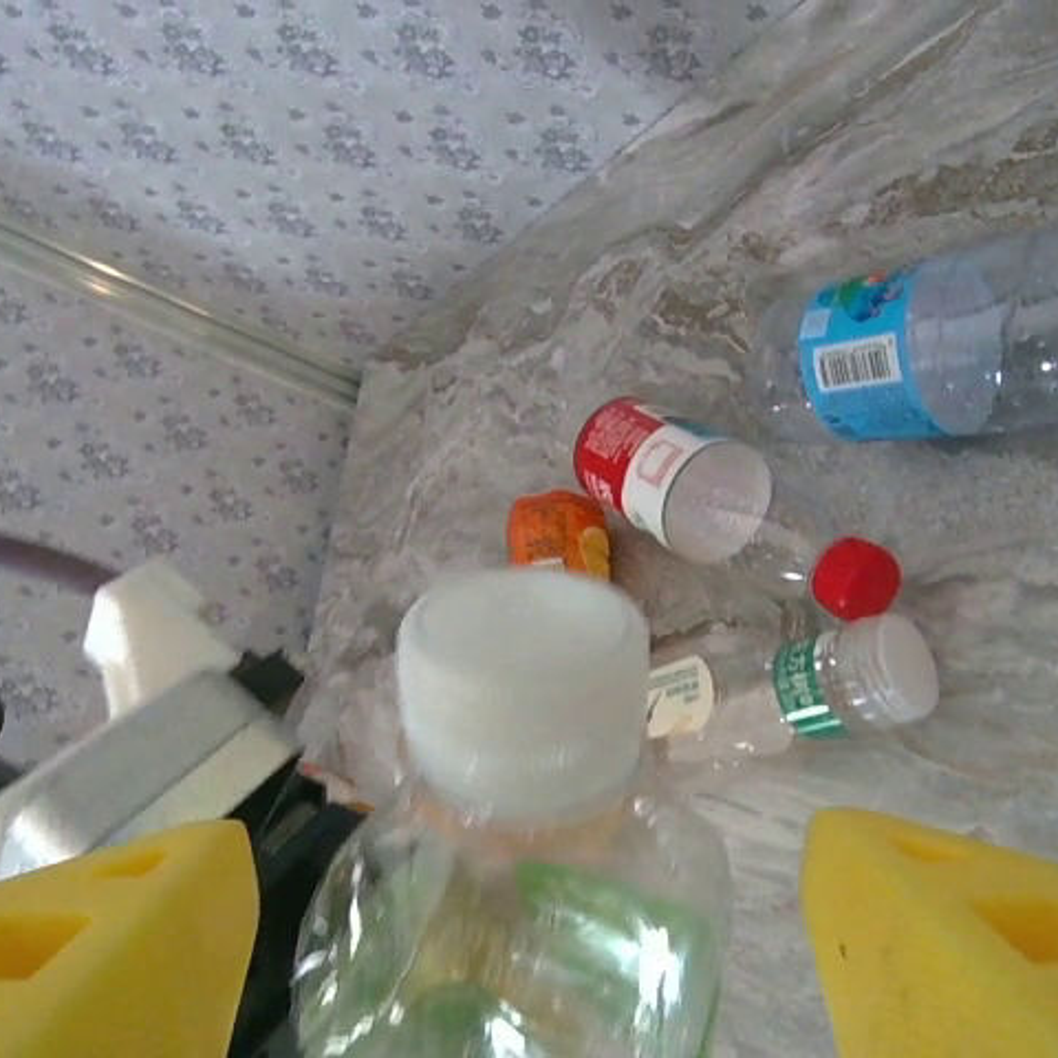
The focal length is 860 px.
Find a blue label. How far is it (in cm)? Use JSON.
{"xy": [856, 364], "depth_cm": 33.6}
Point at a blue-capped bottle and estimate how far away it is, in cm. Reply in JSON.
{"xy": [1041, 329], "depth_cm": 28.7}
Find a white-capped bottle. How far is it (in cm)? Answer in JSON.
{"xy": [732, 699], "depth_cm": 35.0}
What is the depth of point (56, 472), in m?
0.81
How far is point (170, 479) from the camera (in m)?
0.87
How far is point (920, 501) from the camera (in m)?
0.37
